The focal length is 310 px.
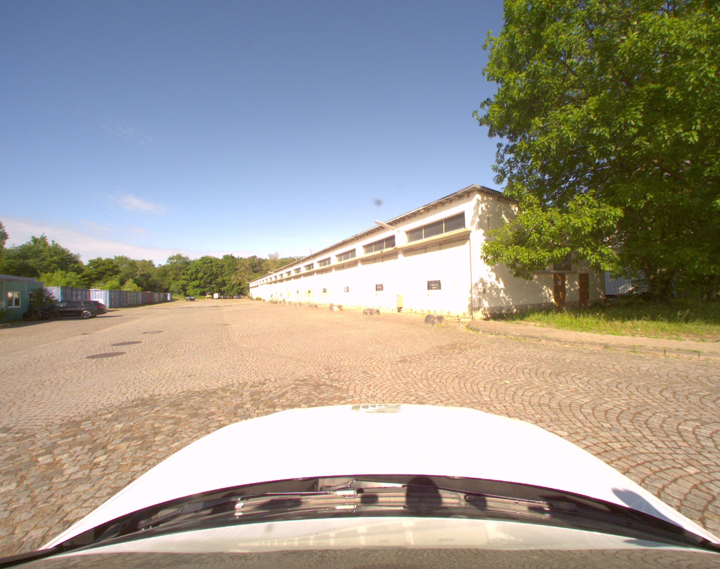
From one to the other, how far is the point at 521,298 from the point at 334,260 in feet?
60.4

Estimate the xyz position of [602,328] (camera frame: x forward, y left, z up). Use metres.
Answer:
(8.73, -7.18, -1.29)

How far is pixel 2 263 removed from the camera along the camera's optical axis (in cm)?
6118

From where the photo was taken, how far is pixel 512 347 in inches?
308

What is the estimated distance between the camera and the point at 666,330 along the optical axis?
798cm

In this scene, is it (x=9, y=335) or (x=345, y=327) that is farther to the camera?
(x=9, y=335)

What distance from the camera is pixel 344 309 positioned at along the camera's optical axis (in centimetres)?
2367

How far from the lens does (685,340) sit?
7261mm

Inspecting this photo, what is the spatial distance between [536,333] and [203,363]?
9.24 m

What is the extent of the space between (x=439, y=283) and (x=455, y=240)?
231cm

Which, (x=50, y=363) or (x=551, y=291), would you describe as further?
(x=551, y=291)

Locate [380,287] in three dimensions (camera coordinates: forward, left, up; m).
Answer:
(21.27, -1.44, -0.18)

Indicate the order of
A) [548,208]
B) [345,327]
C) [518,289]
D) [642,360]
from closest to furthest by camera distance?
[642,360] → [548,208] → [345,327] → [518,289]

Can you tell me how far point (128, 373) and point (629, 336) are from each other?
12.2 m

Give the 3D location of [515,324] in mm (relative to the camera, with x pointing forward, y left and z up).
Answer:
(10933, -5688, -1432)

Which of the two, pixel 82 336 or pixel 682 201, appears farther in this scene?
pixel 82 336

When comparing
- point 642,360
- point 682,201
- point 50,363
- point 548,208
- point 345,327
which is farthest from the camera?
point 345,327

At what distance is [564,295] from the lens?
49.6ft

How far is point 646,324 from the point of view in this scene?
8521 millimetres

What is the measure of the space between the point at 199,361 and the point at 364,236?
1696 centimetres

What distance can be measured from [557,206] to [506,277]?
4.09m

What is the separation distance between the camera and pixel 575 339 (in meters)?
7.98

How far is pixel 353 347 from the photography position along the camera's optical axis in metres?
8.50
